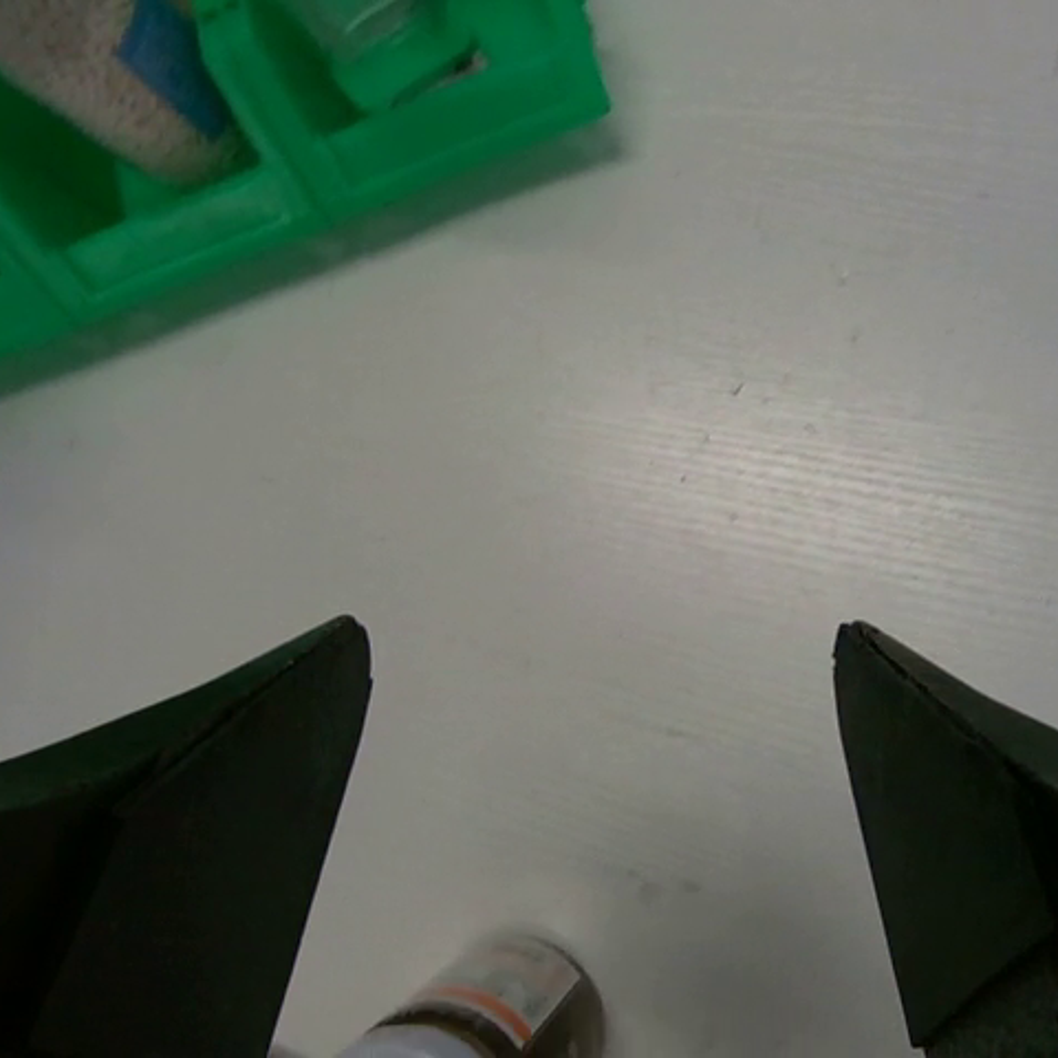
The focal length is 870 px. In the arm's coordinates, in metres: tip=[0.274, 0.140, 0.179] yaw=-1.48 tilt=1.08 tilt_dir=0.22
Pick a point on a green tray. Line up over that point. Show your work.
Green tray: at (56, 236)
Going straight down, the gripper lands at: (725, 671)
Gap right in the picture ≈ -0.265 m
Gap up in the picture ≈ 0.173 m
Picture right, in the arm's axes = (cos(yaw), sin(yaw)) = (cos(-1.48), sin(-1.48)) = (0.091, -0.996)
Picture up, in the arm's axes = (-sin(yaw), cos(yaw)) = (0.996, 0.091)
Move = gap right · picture right + gap up · picture up = -0.265 · (0.091, -0.996) + 0.173 · (0.996, 0.091) = (0.148, 0.280) m
Target = tip + move = (0.274, 0.140) + (0.148, 0.280) = (0.422, 0.420) m
Distance to move = √(0.148² + 0.280²) = 0.317 m
Lined up already (within 0.02 m)? 0.317 ≥ 0.02, so no
